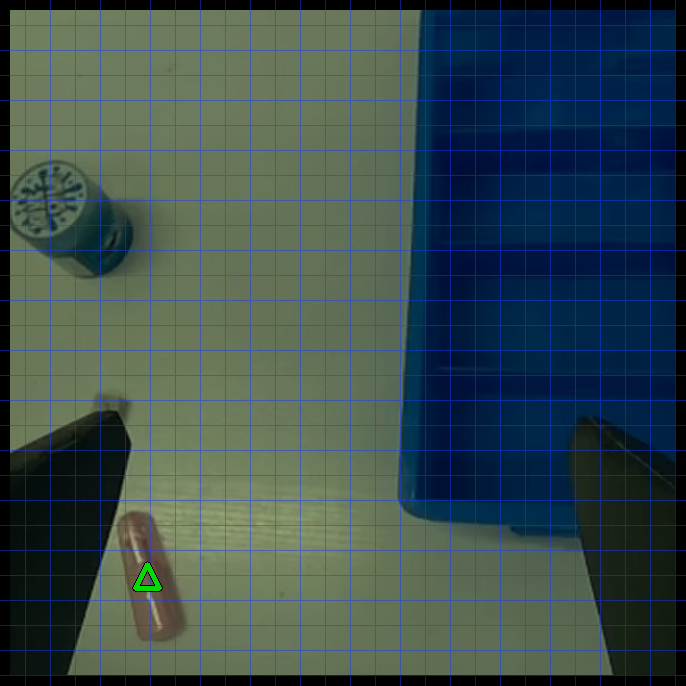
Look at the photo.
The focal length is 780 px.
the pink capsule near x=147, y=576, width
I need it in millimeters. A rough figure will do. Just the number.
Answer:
32
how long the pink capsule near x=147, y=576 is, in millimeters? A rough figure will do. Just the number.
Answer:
86
